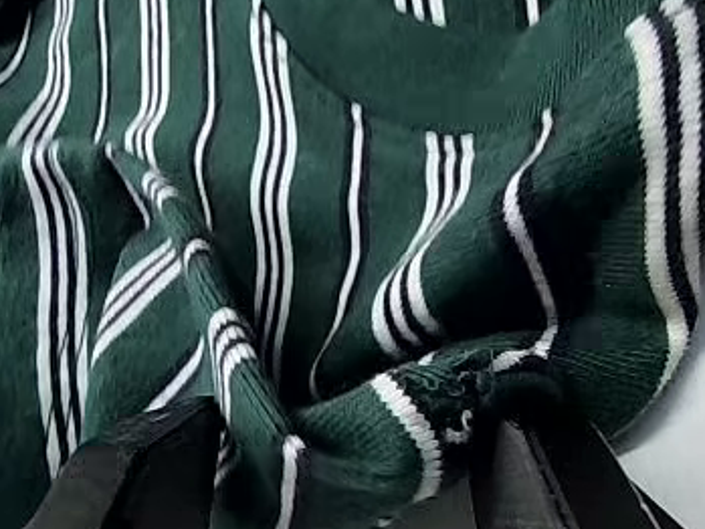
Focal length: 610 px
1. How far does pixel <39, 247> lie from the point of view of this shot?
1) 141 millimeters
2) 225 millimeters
1
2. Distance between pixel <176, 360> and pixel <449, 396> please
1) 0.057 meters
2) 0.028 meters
1
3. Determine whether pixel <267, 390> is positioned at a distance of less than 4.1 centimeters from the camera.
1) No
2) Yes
1
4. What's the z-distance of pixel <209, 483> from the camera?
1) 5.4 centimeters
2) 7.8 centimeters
2
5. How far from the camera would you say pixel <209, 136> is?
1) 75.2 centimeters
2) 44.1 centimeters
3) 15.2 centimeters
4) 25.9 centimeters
3
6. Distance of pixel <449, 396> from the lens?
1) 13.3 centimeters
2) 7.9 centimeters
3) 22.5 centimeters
2
